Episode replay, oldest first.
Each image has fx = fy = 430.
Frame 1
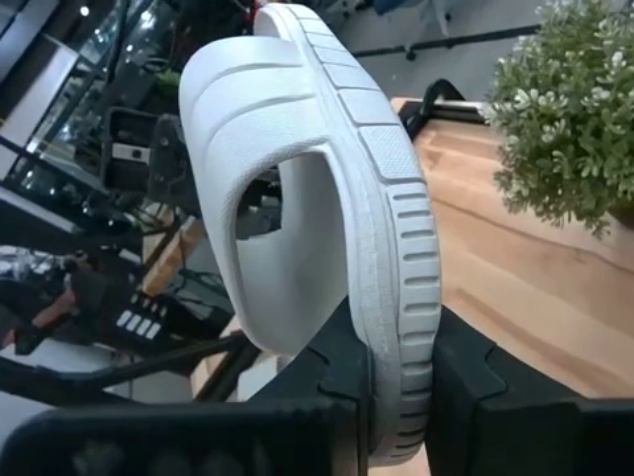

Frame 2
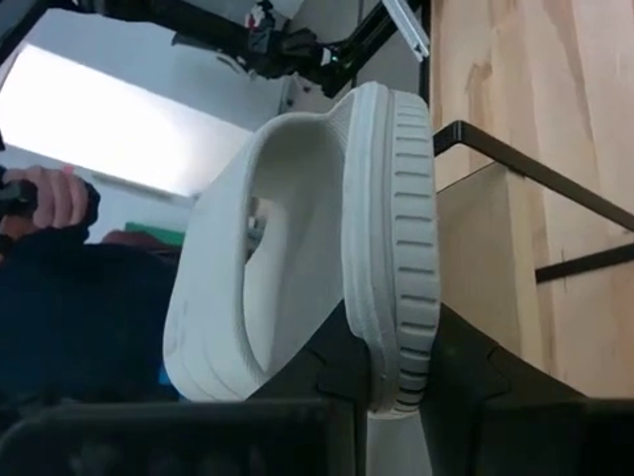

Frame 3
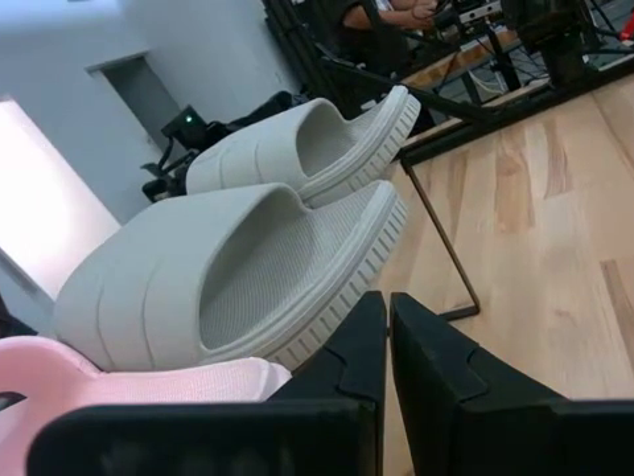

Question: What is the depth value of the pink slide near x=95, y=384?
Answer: 175 mm

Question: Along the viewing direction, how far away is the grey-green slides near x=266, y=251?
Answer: 218 mm

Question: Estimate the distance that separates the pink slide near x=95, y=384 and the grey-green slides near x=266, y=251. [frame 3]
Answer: 90 mm

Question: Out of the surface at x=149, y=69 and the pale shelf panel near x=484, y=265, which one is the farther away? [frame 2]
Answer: the surface at x=149, y=69

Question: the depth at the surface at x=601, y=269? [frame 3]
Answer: 309 mm

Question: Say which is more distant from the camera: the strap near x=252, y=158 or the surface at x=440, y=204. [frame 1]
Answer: the surface at x=440, y=204

